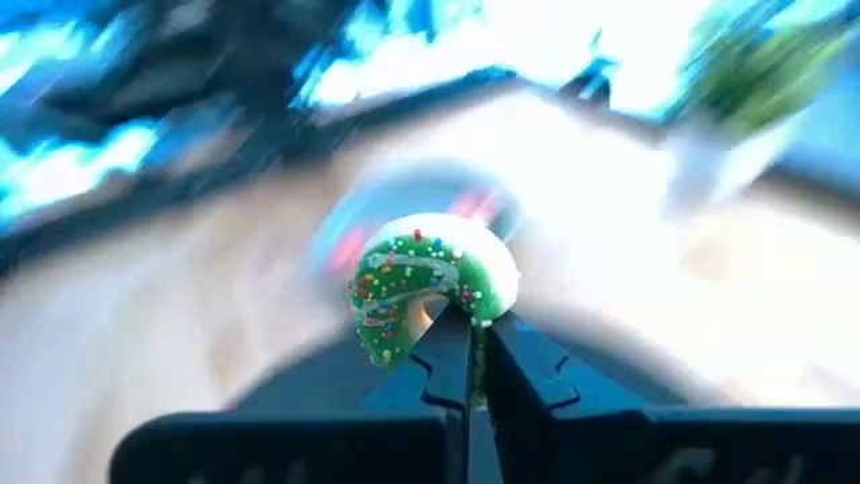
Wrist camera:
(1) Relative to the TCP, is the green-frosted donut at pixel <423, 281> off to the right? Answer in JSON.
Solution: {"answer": false}
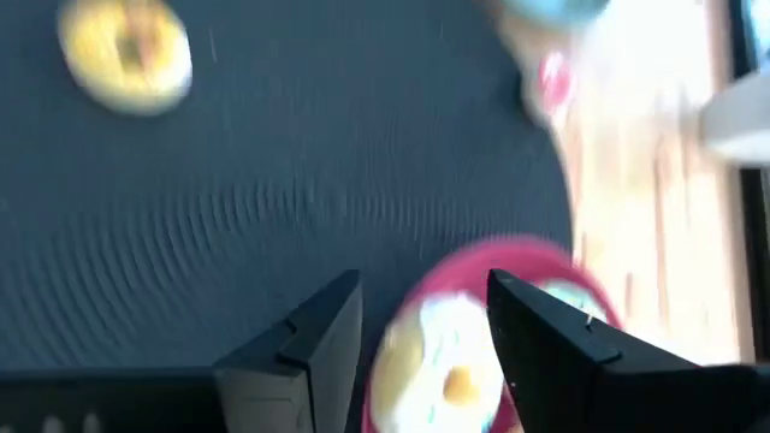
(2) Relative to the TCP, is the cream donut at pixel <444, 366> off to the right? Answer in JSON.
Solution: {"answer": true}
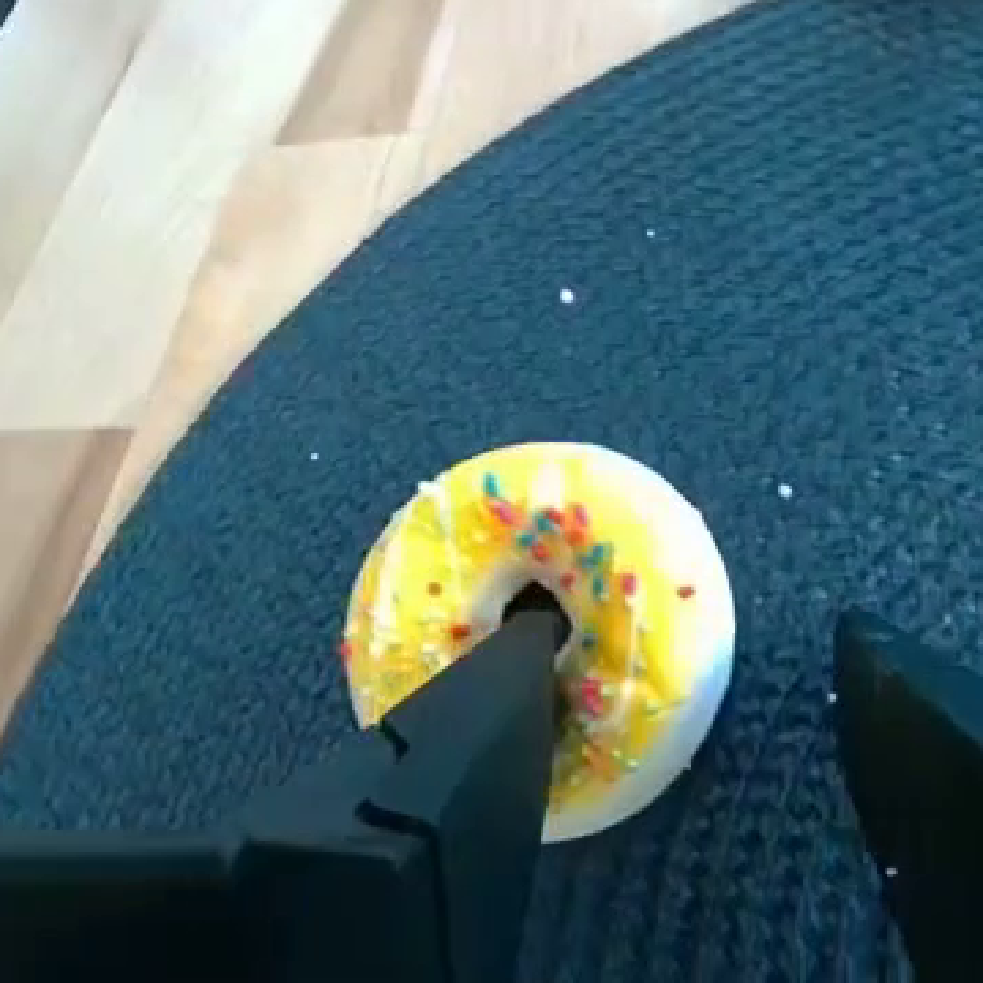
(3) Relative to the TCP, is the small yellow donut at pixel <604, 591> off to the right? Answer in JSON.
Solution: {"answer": false}
